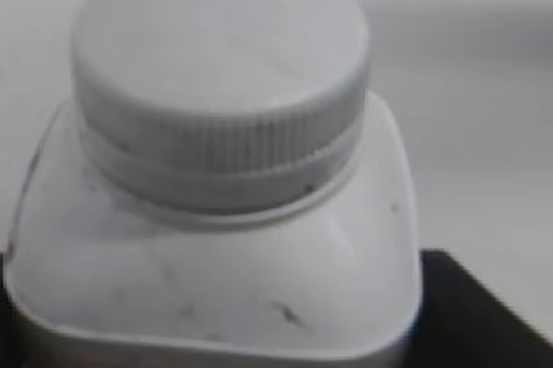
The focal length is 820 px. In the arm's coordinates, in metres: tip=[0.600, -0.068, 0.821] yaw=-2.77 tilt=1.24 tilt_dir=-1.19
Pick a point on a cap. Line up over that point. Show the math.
Cap: pixel (222, 60)
Going straight down, the gripper lands at: (208, 290)
Error right in the picture ≈ 0.002 m
Error up in the picture ≈ 0.002 m
Picture right, in the arm's axes = (cos(yaw), sin(yaw)) = (cos(-2.77), sin(-2.77)) = (-0.932, -0.363)
Picture up, in the arm's axes = (-sin(yaw), cos(yaw)) = (0.363, -0.932)
Move = error right × picture right + error up × picture up = 0.002 × (-0.932, -0.363) + 0.002 × (0.363, -0.932) = (-0.001, -0.003) m
New position = tip + move = (0.600, -0.068) + (-0.001, -0.003) = (0.599, -0.071) m
Distance to move = √((-0.001)² + (-0.003)²) = 0.003 m
Lined up to begin with (within 0.02 m)? 0.003 < 0.02, so yes
